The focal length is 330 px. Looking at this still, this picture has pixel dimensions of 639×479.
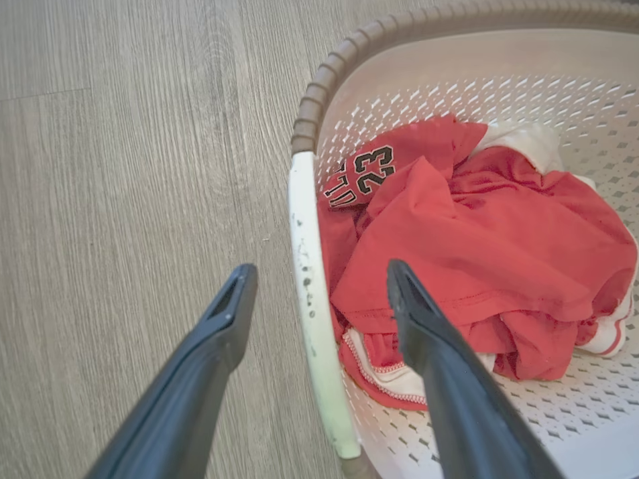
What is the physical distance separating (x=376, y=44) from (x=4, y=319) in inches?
12.84

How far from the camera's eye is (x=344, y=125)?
198 millimetres

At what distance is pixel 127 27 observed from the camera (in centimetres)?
29.4

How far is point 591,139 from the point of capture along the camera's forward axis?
24.4 cm

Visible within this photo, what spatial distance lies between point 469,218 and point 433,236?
0.137 feet

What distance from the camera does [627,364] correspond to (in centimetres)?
21.7

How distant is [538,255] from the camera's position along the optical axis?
0.23m

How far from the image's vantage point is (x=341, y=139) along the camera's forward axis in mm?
207

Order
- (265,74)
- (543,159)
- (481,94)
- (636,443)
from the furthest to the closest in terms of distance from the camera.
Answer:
(265,74), (543,159), (481,94), (636,443)

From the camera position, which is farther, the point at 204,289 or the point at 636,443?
the point at 204,289

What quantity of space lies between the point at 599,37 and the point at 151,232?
1.091ft

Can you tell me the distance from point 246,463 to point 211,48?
36.4 cm

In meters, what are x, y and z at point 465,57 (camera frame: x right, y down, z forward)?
(0.083, -0.104, 0.179)

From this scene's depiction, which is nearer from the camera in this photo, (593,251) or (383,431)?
(383,431)

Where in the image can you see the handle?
(307,253)

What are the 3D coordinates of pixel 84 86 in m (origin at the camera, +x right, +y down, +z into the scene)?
(-0.207, -0.135, 0.285)

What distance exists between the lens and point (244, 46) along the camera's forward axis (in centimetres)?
30.5

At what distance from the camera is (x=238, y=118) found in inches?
11.70
